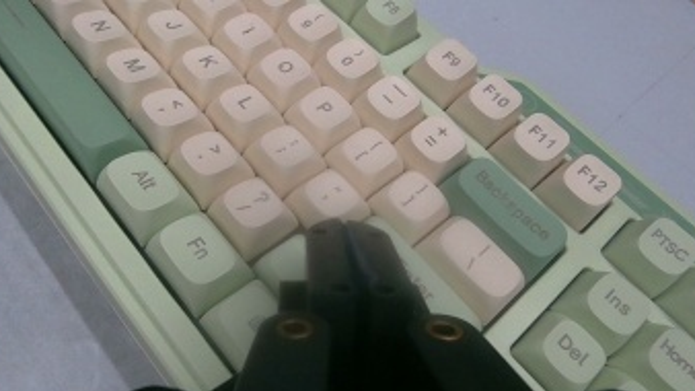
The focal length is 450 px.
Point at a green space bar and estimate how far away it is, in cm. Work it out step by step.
Position in the image: (83, 118)
Edge pixels: (26, 94), (73, 58)
Apparent span = √((73 − 26)² + (94 − 58)²) = 59 px
Physical span ≈ 1.7 cm
Depth = focal length × physical span ÷ apparent span = 450 × 1.7 ÷ 59 = 13.0 cm
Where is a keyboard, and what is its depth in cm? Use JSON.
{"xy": [208, 124], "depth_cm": 12.5}
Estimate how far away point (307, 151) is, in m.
0.124
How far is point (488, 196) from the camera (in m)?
0.124
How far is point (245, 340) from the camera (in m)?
0.097
